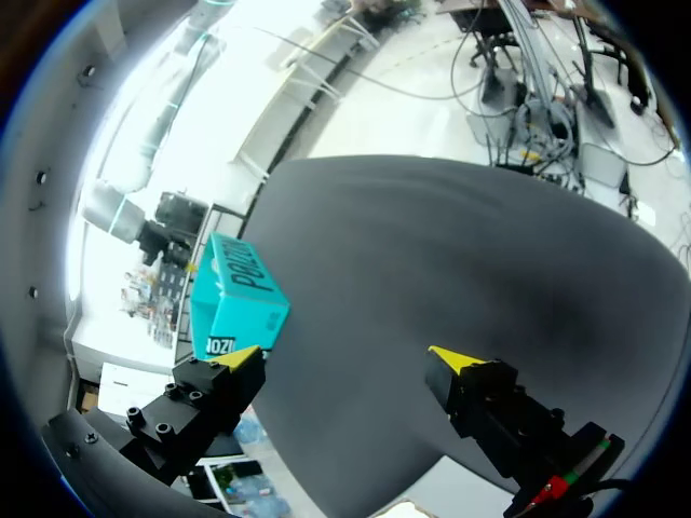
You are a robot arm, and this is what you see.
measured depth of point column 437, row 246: 29.2 centimeters
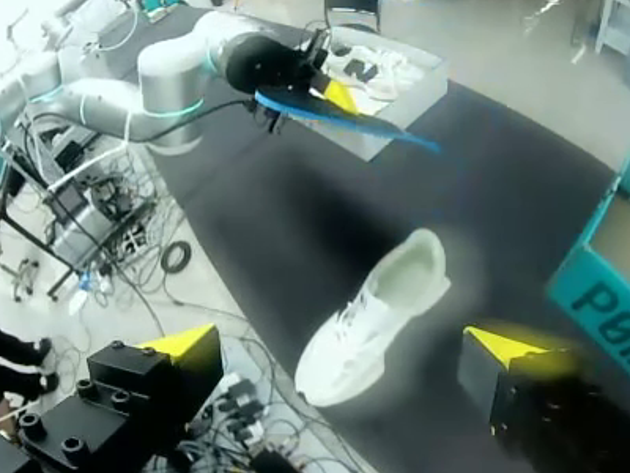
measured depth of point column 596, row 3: 156.5 centimeters
